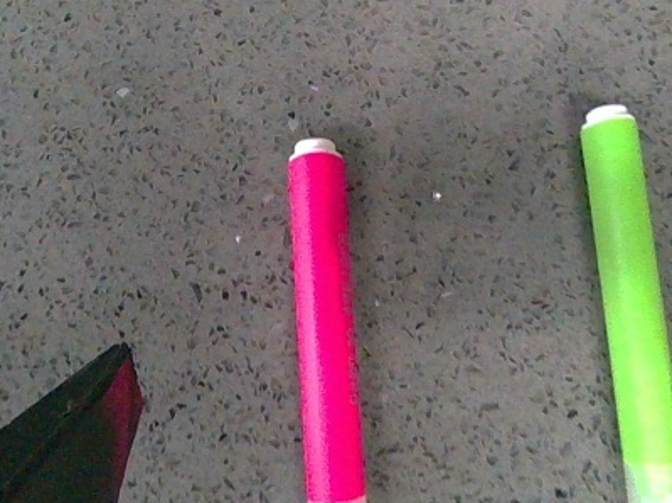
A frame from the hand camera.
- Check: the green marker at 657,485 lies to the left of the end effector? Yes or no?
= no
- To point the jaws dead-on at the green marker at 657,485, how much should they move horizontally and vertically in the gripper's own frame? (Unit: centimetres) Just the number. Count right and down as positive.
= [6.8, 7.0]
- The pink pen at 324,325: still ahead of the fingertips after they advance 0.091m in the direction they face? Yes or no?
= no
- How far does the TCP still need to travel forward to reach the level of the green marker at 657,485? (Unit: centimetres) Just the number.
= 3.4
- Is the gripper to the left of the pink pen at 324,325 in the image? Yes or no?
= no
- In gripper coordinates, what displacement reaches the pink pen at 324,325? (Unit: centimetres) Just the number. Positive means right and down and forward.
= [-1.5, 4.2, 6.1]
